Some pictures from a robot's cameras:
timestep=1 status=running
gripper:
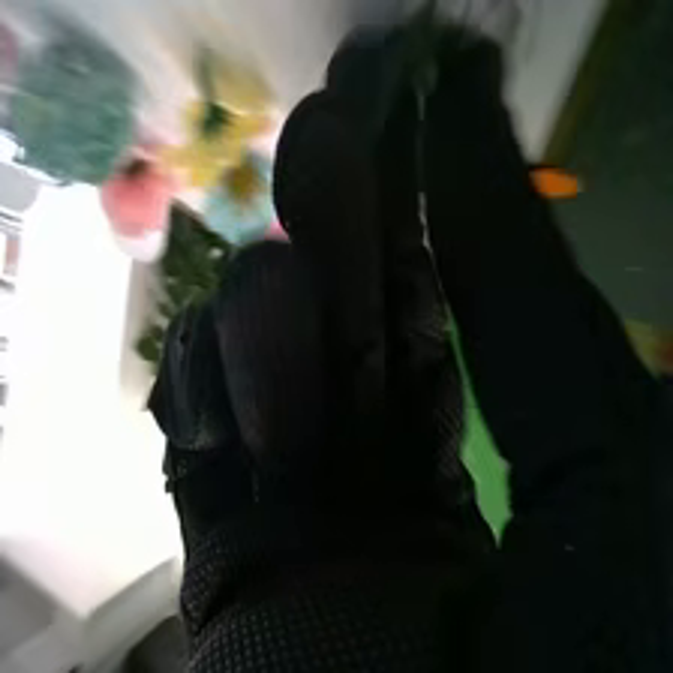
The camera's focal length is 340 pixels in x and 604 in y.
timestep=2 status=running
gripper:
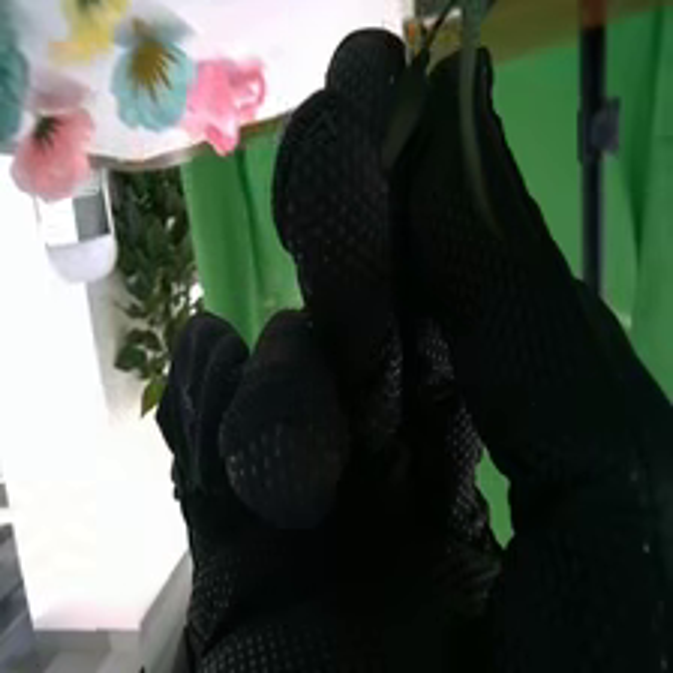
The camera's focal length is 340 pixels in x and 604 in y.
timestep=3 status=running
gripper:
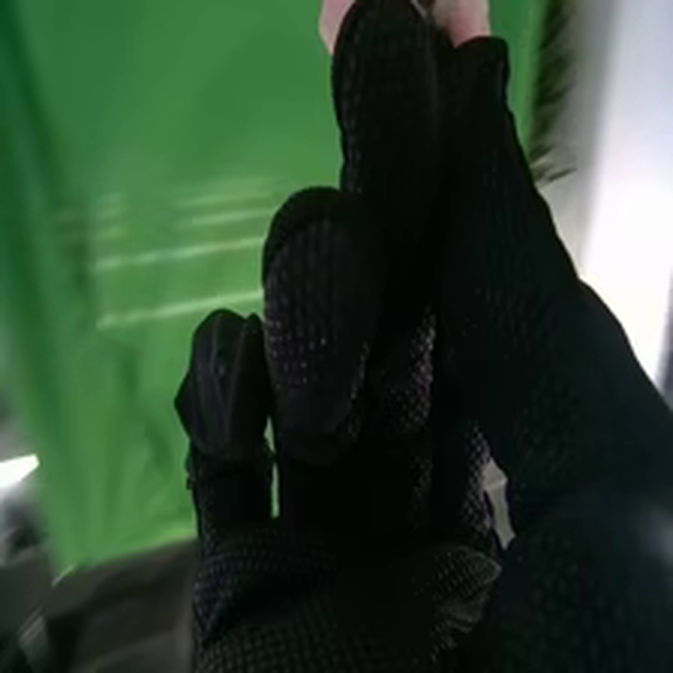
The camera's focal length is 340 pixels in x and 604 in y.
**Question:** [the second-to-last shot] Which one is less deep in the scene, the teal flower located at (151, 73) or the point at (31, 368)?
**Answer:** the teal flower located at (151, 73)

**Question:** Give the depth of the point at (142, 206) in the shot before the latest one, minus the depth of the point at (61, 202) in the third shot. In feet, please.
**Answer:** 5.2 feet

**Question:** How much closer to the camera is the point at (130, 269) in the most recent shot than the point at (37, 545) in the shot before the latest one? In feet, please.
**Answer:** 4.9 feet

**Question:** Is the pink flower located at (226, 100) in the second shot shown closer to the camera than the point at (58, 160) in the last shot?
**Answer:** yes

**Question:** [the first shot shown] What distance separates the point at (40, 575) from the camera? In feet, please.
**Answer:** 8.2 feet

